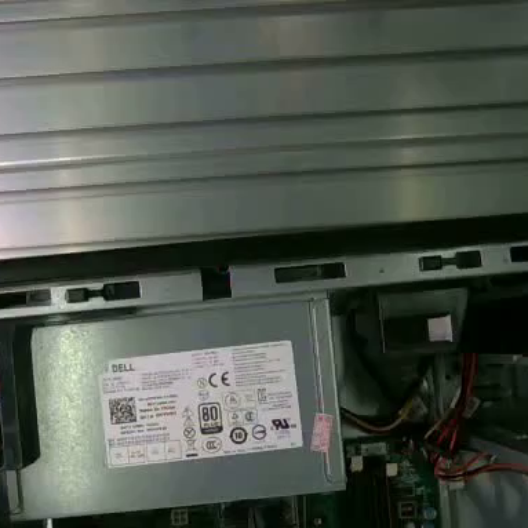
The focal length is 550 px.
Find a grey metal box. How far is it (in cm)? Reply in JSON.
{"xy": [70, 481], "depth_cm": 21.3}
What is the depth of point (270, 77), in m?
0.373
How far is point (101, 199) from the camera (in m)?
0.371
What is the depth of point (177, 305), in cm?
20.9
